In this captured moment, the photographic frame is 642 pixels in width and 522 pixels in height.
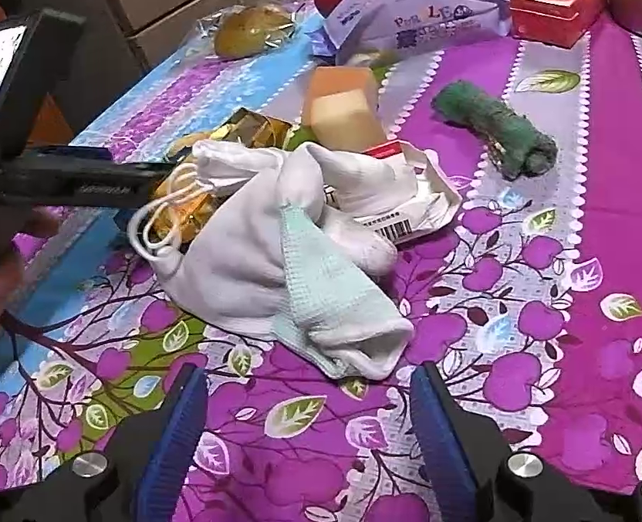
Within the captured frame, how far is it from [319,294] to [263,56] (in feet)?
1.28

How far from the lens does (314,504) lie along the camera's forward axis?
0.15m

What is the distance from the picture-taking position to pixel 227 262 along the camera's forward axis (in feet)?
0.67

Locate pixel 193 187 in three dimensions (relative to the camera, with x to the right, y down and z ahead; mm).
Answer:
(-63, -37, 229)

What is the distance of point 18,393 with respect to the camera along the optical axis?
0.769ft

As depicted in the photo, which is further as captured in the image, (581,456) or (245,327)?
(245,327)

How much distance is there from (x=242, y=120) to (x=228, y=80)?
0.21 m

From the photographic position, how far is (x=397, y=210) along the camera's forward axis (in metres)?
0.21

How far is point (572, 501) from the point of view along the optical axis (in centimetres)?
6.4

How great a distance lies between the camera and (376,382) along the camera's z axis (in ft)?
0.59

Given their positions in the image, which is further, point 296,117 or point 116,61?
point 116,61

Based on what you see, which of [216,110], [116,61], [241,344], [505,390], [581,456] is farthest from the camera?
[116,61]

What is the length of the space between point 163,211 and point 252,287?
73 millimetres

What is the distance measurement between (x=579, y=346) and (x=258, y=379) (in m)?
0.13

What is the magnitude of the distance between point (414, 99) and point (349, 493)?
0.867 feet

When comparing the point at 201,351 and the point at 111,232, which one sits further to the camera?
the point at 111,232

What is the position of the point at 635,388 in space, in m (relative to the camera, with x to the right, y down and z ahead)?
(0.115, 0.047, 0.142)

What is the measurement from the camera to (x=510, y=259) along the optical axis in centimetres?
20.2

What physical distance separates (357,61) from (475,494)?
0.36 meters

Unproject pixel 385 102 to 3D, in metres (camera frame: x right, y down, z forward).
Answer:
(0.047, -0.114, 0.328)

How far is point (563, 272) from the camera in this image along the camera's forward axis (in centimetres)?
18.7

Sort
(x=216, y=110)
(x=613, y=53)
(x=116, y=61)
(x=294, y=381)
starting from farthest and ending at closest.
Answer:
1. (x=116, y=61)
2. (x=216, y=110)
3. (x=613, y=53)
4. (x=294, y=381)

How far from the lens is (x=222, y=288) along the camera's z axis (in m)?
0.21
